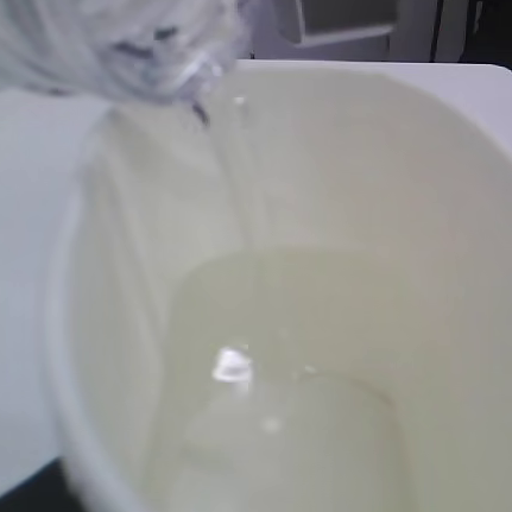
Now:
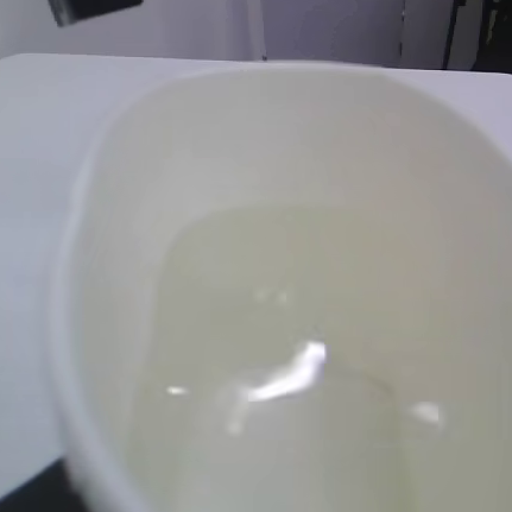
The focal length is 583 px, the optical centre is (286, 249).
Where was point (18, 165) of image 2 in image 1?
[3, 170]
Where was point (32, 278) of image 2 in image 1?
[20, 284]
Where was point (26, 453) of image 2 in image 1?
[17, 461]
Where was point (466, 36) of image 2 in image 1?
[453, 28]
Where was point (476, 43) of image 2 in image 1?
[463, 35]
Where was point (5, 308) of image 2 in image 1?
out of view
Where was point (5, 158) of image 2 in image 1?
out of view
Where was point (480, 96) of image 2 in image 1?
[467, 88]
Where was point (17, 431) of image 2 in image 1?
[7, 439]
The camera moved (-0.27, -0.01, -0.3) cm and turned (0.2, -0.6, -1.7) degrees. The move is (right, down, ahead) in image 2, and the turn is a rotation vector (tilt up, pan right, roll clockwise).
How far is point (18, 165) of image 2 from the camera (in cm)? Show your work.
Same point in image 1: (3, 170)
Lens distortion: small
Corrected for the turn = (3, 170) rotated by (-0.2, 0.6, 1.7) degrees = (13, 164)
Disparity in x = 13 - 18 = -5 px, too small to triangulate
Estimated depth ~ 51.5 cm
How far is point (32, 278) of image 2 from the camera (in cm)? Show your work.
Same point in image 1: (20, 284)
Lens distortion: small
Corrected for the turn = (20, 284) rotated by (-0.2, 0.6, 1.7) degrees = (26, 278)
Disparity in x = 26 - 32 = -6 px, too small to triangulate
Estimated depth ~ 40.0 cm
